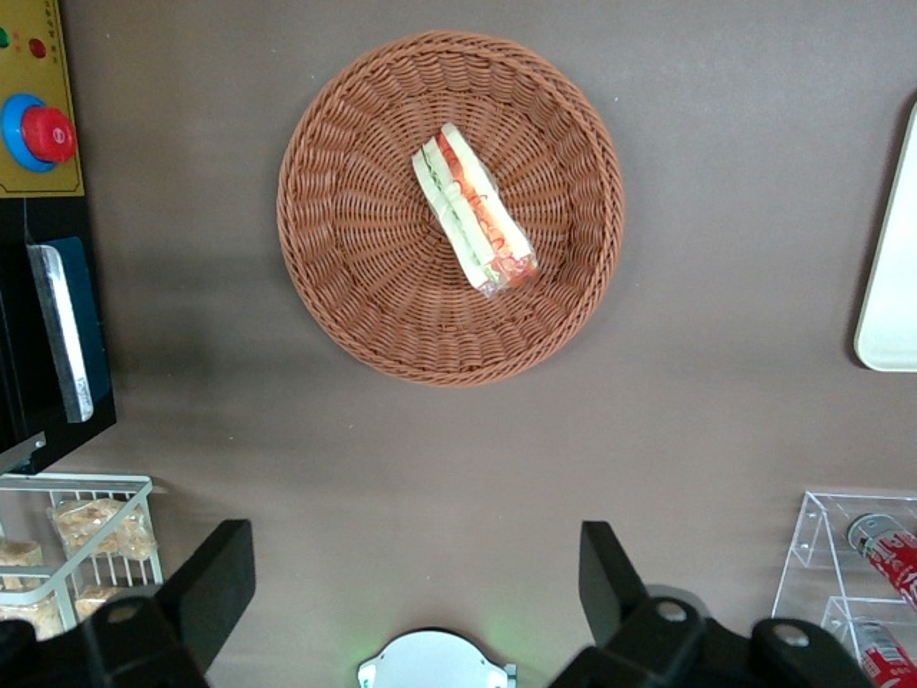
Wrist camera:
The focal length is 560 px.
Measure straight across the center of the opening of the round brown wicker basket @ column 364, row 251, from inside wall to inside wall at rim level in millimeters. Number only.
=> 273
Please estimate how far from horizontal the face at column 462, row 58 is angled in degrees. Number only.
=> 55
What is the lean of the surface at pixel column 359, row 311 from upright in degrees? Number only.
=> 36
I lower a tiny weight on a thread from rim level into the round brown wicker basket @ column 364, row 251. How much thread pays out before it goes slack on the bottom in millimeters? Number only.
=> 45
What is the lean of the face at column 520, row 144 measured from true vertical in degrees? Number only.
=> 86
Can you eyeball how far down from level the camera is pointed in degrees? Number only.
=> 72
